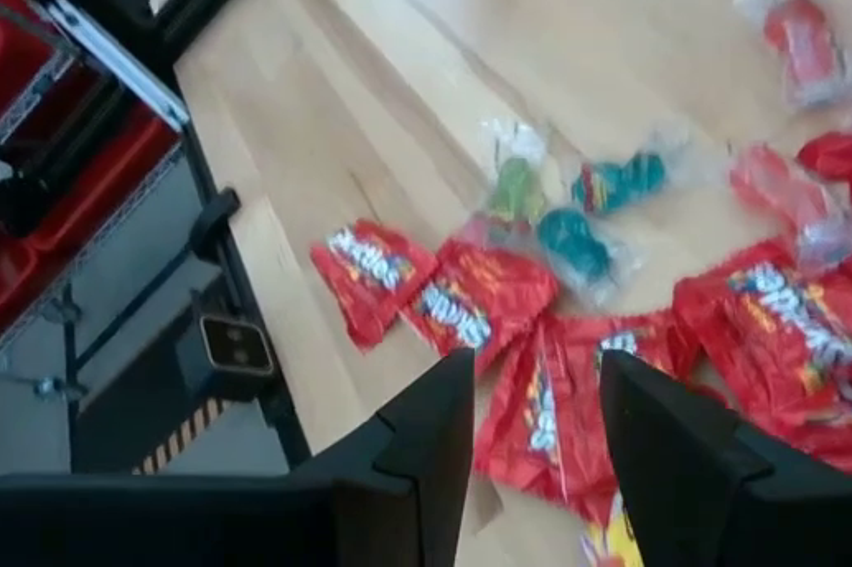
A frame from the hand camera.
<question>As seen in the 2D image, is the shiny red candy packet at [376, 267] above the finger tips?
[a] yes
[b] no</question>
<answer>a</answer>
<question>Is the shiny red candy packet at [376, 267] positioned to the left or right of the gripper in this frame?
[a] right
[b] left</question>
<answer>b</answer>
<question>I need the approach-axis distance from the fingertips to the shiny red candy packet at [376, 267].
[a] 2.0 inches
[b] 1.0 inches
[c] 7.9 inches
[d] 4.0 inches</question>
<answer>c</answer>
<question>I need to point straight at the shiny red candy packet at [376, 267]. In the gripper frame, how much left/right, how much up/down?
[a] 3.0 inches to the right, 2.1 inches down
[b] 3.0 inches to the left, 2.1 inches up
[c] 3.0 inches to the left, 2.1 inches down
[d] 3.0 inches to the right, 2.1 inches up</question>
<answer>c</answer>
